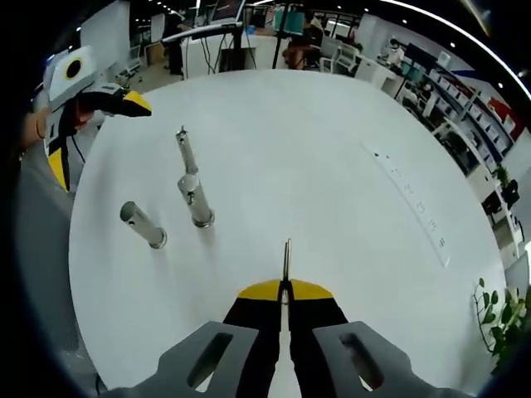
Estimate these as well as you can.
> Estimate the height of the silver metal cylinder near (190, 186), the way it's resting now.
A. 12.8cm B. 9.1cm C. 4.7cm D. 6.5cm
D. 6.5cm
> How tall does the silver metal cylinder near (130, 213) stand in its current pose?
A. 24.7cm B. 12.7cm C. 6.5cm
C. 6.5cm
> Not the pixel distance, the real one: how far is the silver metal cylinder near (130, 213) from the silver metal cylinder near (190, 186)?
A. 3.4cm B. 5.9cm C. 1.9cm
B. 5.9cm
